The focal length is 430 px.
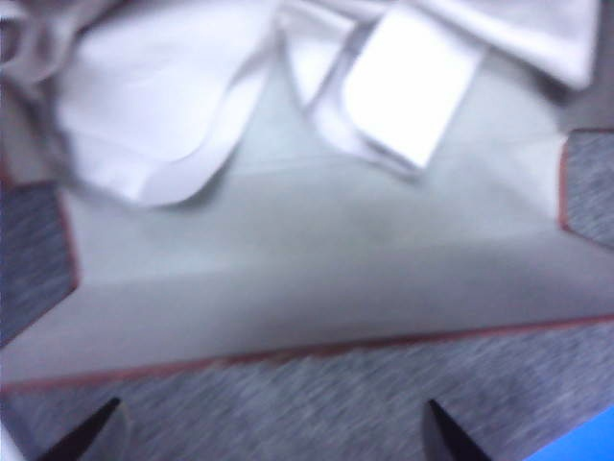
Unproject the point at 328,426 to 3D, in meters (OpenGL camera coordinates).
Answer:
(0.004, -0.065, -0.145)

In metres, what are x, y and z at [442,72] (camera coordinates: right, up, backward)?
(0.040, 0.050, -0.137)

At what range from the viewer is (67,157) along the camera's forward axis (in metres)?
0.125

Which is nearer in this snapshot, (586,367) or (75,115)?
(75,115)

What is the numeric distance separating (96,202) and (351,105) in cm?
8.1

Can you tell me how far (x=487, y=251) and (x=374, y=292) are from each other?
4.1 centimetres

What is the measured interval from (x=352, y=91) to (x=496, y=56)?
0.048 metres

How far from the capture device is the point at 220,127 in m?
0.130

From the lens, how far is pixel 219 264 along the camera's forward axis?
0.442ft

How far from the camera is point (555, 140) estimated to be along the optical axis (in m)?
0.147

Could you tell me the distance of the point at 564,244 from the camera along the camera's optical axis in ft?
0.495

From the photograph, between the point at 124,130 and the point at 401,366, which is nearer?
the point at 124,130

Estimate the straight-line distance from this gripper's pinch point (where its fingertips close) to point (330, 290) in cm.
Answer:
5.1

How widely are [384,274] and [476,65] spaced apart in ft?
0.237

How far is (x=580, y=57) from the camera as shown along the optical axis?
0.421ft

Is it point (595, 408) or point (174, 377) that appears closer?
point (174, 377)

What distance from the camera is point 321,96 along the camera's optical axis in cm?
13.3

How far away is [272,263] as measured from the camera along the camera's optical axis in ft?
0.449

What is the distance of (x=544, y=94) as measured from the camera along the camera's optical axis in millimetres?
144

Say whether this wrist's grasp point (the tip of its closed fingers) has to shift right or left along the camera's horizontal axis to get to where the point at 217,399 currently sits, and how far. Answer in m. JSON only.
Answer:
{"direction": "left", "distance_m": 0.022}

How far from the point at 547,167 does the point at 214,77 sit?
112mm

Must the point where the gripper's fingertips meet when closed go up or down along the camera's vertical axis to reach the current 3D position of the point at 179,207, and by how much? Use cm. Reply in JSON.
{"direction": "up", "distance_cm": 4.5}

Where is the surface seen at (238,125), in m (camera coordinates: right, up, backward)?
(-0.023, 0.032, -0.131)

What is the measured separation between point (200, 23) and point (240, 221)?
0.190ft

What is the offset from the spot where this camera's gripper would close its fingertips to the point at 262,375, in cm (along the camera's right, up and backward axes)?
(-0.8, -0.8, -4.5)
